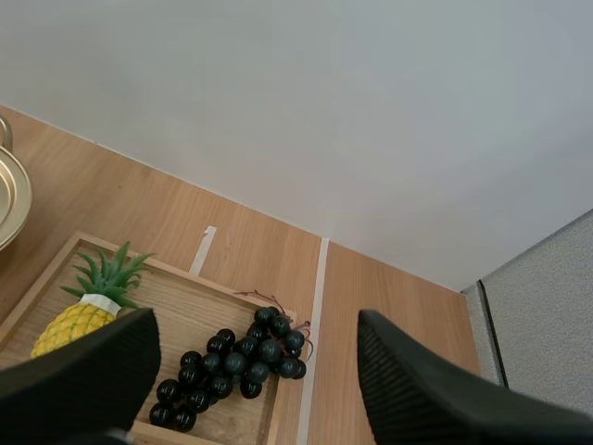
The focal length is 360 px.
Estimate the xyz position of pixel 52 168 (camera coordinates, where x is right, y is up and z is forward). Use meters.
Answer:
(-0.304, 0.071, 0.438)

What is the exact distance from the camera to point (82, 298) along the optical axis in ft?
1.032

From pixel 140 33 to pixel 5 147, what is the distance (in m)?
0.176

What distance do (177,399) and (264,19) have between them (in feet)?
1.185

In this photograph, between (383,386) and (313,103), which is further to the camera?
(313,103)

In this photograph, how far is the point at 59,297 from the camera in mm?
350

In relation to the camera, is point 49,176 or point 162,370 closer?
point 162,370

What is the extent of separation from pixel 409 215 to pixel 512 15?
0.259 metres

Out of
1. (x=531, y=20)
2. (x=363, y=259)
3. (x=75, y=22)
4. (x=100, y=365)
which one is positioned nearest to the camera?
(x=100, y=365)

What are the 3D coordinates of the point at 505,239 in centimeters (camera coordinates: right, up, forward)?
(29.7, -1.9, 51.2)

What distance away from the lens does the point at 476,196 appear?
18.21 inches

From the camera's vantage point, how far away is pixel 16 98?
451 mm

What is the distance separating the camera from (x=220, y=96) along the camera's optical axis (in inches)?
16.10

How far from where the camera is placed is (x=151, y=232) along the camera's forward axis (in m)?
0.443

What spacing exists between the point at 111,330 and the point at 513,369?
0.547 m

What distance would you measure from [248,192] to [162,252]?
0.480 feet

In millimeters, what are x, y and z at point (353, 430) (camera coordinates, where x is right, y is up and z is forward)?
(62, -230, 401)

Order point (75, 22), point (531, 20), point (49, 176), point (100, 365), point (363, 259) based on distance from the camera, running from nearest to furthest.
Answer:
point (100, 365) → point (531, 20) → point (75, 22) → point (49, 176) → point (363, 259)

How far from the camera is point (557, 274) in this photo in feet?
1.539

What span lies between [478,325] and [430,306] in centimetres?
8.0

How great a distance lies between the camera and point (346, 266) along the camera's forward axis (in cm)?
54.3

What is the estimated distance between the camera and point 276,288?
469 mm

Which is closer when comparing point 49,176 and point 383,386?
point 383,386
